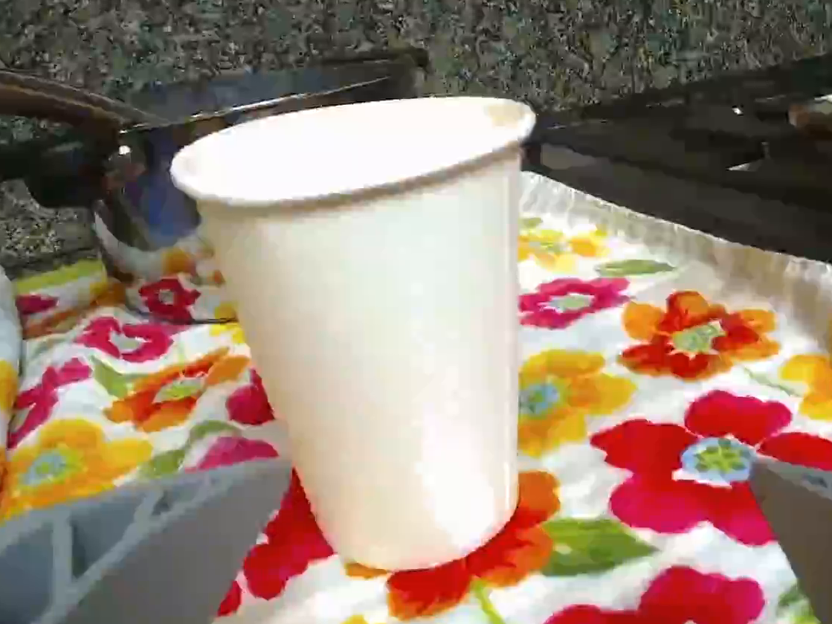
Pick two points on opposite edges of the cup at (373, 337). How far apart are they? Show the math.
Physical size ≈ 12.6 cm
Edge pixels: (348, 105), (399, 570)
Apparent size = √((399 − 348)² + (570 − 105)²) = 468 px
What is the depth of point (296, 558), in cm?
18.8
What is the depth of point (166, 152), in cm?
32.0
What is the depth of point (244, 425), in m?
0.254
